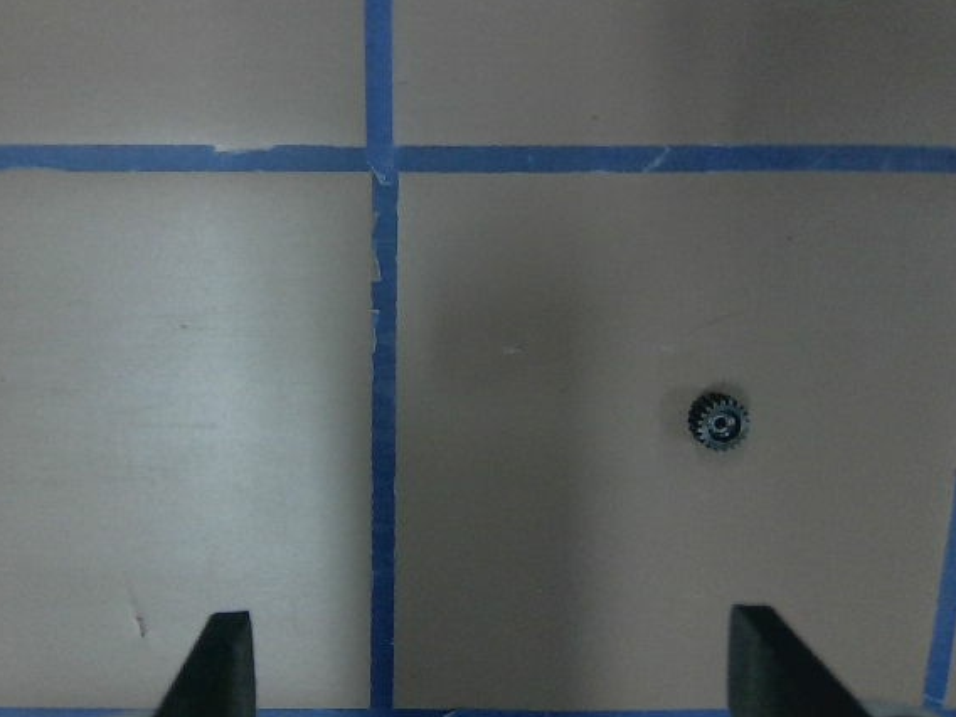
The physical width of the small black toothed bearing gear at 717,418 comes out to 2.3 centimeters.
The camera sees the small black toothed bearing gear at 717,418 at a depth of 31.0 centimeters.
